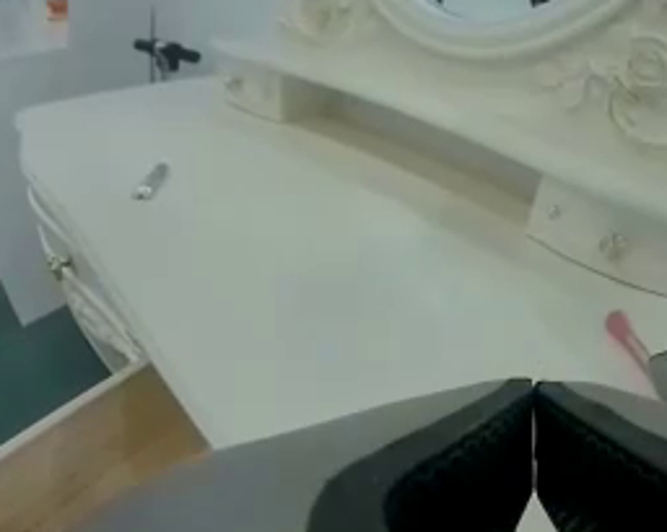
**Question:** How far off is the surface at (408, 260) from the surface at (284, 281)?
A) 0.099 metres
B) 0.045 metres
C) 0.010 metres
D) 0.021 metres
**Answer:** A

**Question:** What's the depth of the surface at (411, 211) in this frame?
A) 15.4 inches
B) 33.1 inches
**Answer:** A

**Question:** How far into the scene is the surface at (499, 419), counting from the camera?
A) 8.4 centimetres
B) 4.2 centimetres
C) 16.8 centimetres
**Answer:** A

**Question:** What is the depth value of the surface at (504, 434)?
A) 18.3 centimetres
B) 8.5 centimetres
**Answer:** B

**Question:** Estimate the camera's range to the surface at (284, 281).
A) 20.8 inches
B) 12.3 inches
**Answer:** B

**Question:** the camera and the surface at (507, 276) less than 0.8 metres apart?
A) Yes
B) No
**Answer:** A

